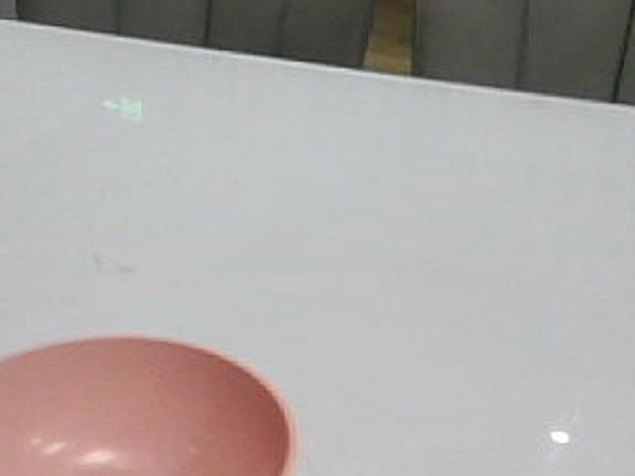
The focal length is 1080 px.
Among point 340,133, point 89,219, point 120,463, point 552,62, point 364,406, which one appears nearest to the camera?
point 120,463

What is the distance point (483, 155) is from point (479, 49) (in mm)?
504

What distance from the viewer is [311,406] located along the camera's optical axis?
503mm

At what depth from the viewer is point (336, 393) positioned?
515 mm

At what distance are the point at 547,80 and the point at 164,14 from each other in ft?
1.666

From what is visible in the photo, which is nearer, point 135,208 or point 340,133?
point 135,208

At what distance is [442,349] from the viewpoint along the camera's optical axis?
555 mm

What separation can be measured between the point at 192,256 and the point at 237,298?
5.4cm

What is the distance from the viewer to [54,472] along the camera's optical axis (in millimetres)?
422

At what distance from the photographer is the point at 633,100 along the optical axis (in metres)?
1.293

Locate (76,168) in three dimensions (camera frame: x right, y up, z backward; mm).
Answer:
(-161, 46, -725)

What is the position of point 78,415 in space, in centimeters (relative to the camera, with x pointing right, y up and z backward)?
(-9.6, -7.1, -43.2)

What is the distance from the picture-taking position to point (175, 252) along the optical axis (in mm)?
630

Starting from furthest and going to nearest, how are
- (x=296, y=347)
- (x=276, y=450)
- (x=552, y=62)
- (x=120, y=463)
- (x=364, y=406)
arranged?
(x=552, y=62)
(x=296, y=347)
(x=364, y=406)
(x=120, y=463)
(x=276, y=450)

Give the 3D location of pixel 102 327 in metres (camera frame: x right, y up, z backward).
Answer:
(-0.110, -0.046, -0.552)

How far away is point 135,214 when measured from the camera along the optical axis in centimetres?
67.0

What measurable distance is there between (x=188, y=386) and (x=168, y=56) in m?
0.567

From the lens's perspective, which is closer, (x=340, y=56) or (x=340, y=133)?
(x=340, y=133)

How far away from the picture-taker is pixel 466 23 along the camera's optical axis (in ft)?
4.088

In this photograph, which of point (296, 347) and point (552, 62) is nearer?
point (296, 347)

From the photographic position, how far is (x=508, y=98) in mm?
910

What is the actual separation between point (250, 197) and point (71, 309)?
6.88 inches

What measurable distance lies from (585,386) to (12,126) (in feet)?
1.494
